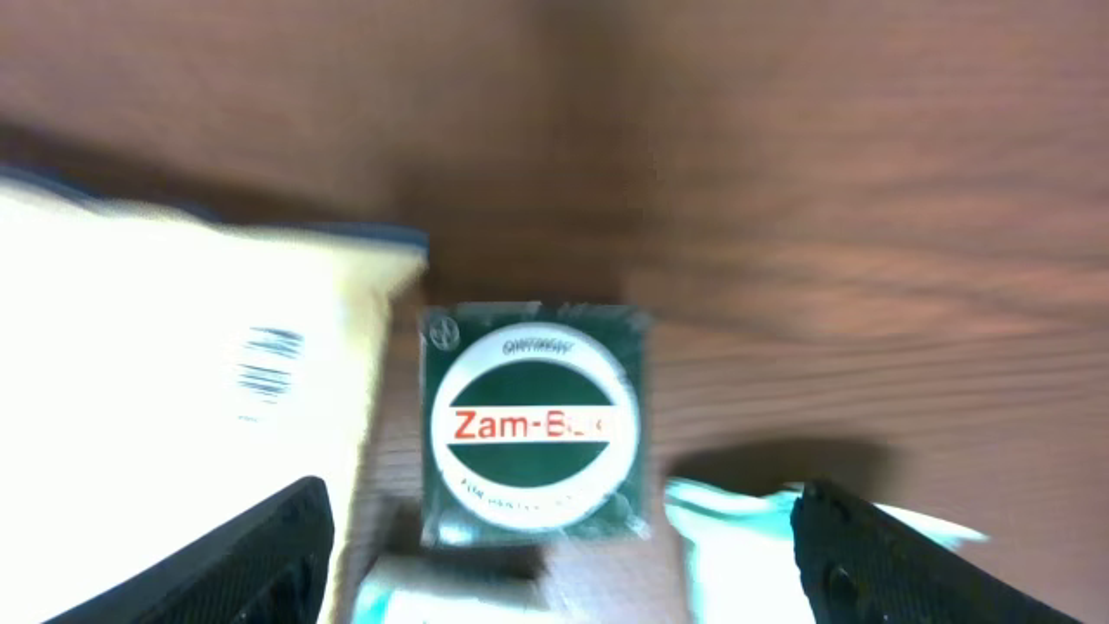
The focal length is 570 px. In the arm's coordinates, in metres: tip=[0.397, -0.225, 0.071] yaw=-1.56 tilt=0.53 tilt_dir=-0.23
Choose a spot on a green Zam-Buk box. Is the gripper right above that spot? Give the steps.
Green Zam-Buk box: pixel (532, 425)
Spot straight below the gripper: (528, 456)
Offset right in the image ≈ 0.001 m
Offset up in the image ≈ 0.007 m
Image right, in the arm's axes = (cos(yaw), sin(yaw)) = (cos(-1.56), sin(-1.56)) = (0.011, -1.000)
Image up, in the arm's axes = (-sin(yaw), cos(yaw)) = (1.000, 0.011)
Move = offset right × image right + offset up × image up = 0.001 × (0.011, -1.000) + 0.007 × (1.000, 0.011) = (0.007, -0.001) m
Target = tip + move = (0.397, -0.225) + (0.007, -0.001) = (0.404, -0.226) m
Length of the move = √(0.007² + (-0.001)²) = 0.007 m
Lined up (within 0.02 m)? 0.007 < 0.02, so yes
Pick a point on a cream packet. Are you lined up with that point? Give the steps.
Cream packet: pixel (174, 382)
Spot straight below the gripper: (528, 456)
Offset right in the image ≈ -0.079 m
Offset up in the image ≈ 0.019 m
Image right, in the arm's axes = (cos(yaw), sin(yaw)) = (cos(-1.56), sin(-1.56)) = (0.011, -1.000)
Image up, in the arm's axes = (-sin(yaw), cos(yaw)) = (1.000, 0.011)
Move = offset right × image right + offset up × image up = -0.079 × (0.011, -1.000) + 0.019 × (1.000, 0.011) = (0.018, 0.079) m
Target = tip + move = (0.397, -0.225) + (0.018, 0.079) = (0.415, -0.146) m
Length of the move = √(0.018² + 0.079²) = 0.081 m
Lined up (within 0.02 m)? 0.081 ≥ 0.02, so no
